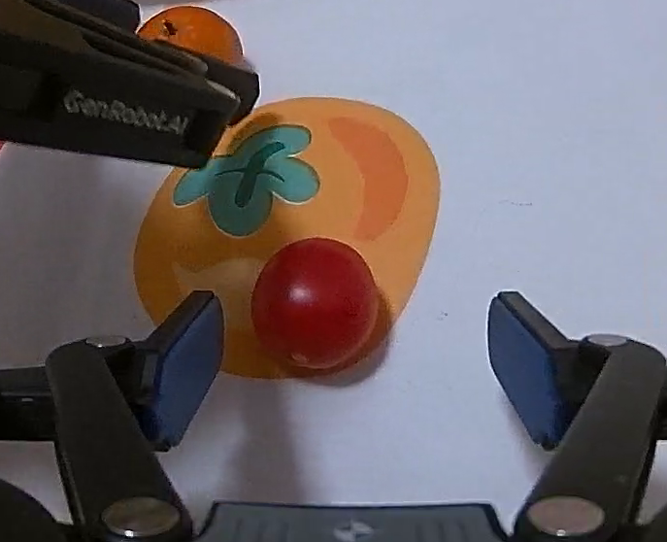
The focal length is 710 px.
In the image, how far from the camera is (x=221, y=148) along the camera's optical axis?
0.760ft

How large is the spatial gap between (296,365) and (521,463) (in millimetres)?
61

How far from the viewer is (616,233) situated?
0.198 meters

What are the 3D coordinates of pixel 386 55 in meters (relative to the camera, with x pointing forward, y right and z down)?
(0.242, 0.019, -0.074)

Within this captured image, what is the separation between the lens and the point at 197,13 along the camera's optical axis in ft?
0.738

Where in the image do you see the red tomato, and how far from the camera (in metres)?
(316, 305), 0.174 metres

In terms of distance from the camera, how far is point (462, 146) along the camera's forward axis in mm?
220

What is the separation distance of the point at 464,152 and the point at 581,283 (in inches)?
2.20

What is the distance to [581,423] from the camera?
0.078 metres

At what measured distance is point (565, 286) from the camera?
0.633 feet

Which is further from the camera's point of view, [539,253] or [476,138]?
[476,138]

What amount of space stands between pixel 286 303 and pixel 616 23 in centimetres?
16.0

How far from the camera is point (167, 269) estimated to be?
211 mm

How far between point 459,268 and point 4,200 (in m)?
0.154

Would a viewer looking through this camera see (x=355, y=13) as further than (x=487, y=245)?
Yes

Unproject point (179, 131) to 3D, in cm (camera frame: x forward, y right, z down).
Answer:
(14.8, -3.2, -2.9)

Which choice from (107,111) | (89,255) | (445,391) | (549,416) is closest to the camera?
(549,416)

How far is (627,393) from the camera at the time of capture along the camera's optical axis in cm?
8.3
